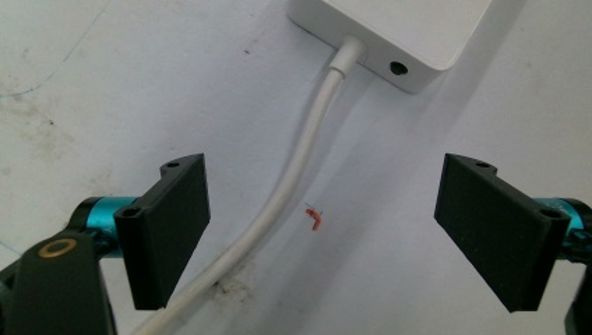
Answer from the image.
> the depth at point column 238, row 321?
5.8 inches
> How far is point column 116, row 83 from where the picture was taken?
6.1 inches
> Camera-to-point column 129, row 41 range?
6.2 inches
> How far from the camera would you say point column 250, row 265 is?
5.9 inches
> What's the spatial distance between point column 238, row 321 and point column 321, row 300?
1.7 inches
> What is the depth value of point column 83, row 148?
6.0 inches
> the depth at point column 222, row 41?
6.3 inches
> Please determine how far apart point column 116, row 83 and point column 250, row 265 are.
4.6 inches
